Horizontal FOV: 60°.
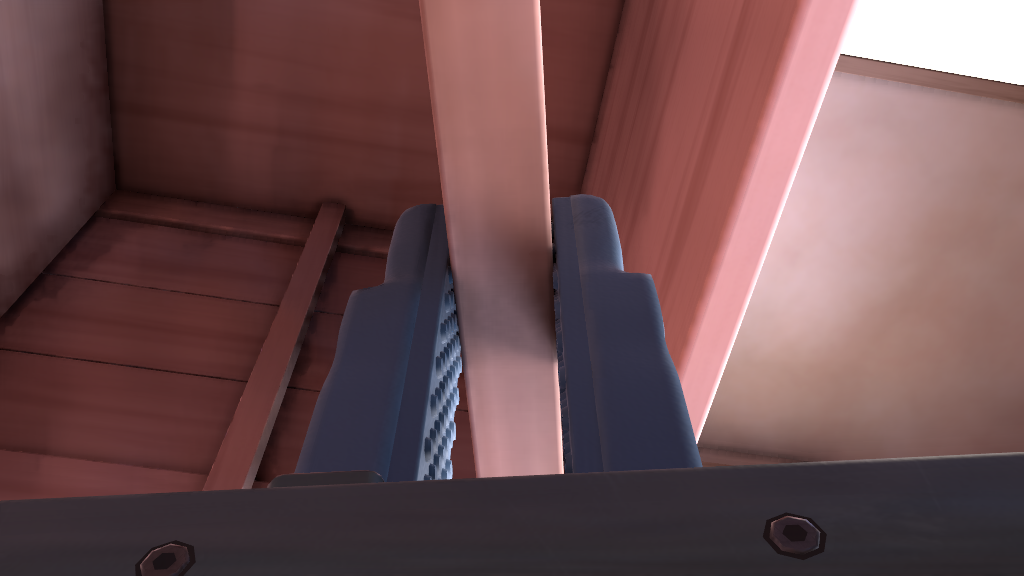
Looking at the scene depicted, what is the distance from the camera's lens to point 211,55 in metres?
0.627

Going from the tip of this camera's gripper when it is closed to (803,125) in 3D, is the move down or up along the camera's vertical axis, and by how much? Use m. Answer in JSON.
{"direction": "up", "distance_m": 0.047}

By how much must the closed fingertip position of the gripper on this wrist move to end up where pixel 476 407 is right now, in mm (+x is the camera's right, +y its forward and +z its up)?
(-5, -11, -28)

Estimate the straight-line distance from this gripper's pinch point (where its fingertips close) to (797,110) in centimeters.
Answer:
17.2

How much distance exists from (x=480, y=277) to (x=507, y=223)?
0.010 meters

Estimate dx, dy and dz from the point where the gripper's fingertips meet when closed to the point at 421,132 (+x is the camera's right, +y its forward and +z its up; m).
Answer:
(-0.066, 0.493, 0.108)

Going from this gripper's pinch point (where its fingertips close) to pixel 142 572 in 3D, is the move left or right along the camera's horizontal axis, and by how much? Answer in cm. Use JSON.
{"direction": "left", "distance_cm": 2.9}

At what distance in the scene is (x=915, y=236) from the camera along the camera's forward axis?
291.1 cm

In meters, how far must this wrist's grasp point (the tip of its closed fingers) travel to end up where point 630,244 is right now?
0.318

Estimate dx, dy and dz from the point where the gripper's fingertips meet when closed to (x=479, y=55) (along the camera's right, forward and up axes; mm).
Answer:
(-4, -43, 24)

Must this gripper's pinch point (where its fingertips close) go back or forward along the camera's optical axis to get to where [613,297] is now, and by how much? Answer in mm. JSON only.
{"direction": "back", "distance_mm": 38}

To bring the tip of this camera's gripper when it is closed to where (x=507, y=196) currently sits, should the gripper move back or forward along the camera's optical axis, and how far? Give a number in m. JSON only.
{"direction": "back", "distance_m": 0.032}

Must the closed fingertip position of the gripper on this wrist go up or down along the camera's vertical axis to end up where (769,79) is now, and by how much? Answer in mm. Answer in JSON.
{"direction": "up", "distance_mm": 62}

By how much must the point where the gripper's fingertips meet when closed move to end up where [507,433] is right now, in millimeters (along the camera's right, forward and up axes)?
(0, -8, -33)

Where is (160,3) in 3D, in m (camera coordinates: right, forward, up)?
(-0.241, 0.608, 0.195)

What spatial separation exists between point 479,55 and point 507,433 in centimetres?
6.7

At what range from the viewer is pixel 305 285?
0.581 metres

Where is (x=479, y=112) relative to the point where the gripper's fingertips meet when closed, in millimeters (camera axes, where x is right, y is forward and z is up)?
(-4, -39, 17)

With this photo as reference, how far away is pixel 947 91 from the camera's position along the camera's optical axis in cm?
269.1
